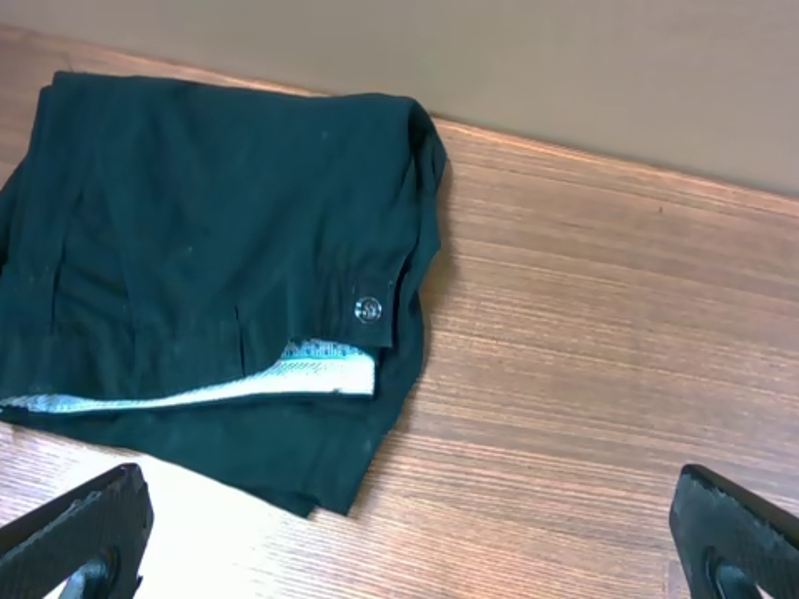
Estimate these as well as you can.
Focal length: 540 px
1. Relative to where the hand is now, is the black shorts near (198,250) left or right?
left
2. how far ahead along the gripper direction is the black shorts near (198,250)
23.8 centimetres
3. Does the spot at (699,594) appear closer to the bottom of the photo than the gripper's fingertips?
yes
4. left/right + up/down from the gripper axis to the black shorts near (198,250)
13.2 centimetres left; 4.5 centimetres down
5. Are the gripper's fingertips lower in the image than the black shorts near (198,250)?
yes
